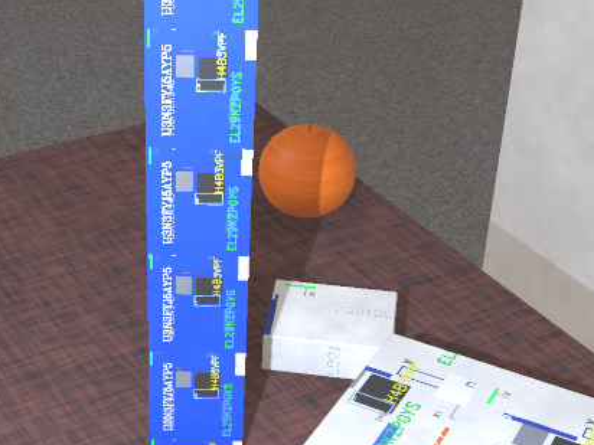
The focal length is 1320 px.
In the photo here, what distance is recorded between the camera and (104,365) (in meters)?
0.885

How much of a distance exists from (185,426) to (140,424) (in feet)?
0.153

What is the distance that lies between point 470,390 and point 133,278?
0.989 ft

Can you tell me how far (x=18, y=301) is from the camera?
0.945 m

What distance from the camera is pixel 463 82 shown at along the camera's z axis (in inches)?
111.49

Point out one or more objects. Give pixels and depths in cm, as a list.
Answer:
- box (326, 329): 88.6 cm

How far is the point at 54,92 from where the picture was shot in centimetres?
271.0

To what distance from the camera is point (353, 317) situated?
2.951 feet

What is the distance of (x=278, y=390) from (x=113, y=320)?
0.139m

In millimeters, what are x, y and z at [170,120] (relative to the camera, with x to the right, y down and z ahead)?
(-66, -54, 693)

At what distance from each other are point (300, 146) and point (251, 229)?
78mm

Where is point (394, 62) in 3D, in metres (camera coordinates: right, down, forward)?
(0.210, -0.347, 2.908)

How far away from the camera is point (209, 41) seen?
67.1cm

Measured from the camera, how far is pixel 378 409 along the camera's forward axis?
76.5cm

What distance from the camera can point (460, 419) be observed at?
2.499 feet
